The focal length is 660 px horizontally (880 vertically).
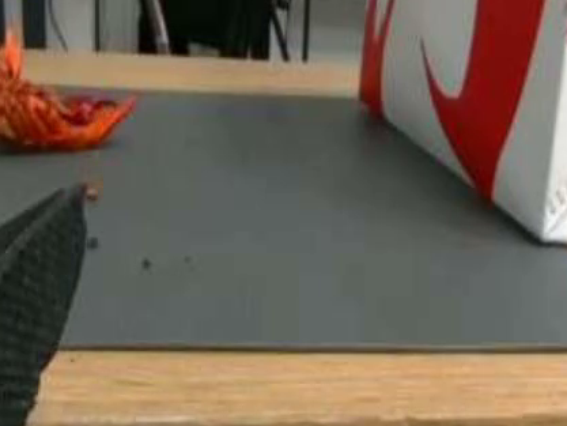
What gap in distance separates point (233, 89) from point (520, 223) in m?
0.38

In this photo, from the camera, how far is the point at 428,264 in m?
0.25

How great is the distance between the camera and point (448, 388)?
180mm

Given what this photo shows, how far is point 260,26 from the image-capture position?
226.1 cm

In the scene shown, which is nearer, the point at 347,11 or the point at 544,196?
the point at 544,196

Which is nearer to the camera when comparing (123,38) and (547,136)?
(547,136)

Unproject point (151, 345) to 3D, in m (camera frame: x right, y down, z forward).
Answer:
(-0.038, 0.028, 0.194)

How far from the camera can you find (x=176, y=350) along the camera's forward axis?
193 mm

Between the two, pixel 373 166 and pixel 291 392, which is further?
pixel 373 166

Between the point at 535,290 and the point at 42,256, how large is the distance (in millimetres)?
181

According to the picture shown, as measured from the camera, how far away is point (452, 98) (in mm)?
352

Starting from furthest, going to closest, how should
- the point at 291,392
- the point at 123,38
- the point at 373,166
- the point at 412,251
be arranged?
1. the point at 123,38
2. the point at 373,166
3. the point at 412,251
4. the point at 291,392

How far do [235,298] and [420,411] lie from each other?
0.07m

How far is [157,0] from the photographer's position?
2496 millimetres

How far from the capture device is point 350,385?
0.589 ft

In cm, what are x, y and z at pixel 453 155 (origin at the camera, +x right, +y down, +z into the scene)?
(9.3, -2.3, 35.5)

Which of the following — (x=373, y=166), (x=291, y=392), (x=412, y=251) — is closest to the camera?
(x=291, y=392)

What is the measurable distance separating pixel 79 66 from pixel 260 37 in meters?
1.59

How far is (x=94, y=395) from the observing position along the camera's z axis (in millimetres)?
172

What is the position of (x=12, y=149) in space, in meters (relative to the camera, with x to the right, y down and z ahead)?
(-0.155, -0.028, 0.383)

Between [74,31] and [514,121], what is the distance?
1.80 m

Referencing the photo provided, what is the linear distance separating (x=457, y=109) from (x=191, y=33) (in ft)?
8.24

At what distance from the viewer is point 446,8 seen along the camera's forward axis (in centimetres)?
35.7
